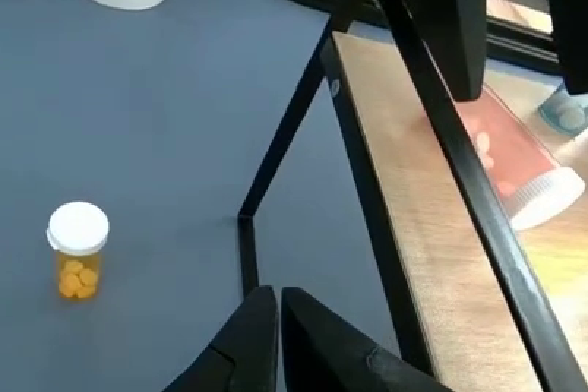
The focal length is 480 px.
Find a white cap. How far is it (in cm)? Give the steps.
Location: (78, 225)
Opposite edges: (47, 228), (108, 228)
Apparent size = 108 − 47 = 61 px
Actual size ≈ 2.7 cm
Distance from the camera = focal length × actual size ÷ apparent size = 480 × 2.7 ÷ 61 = 21.2 cm
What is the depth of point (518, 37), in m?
0.622
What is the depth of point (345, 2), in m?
0.205
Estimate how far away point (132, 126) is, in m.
0.345
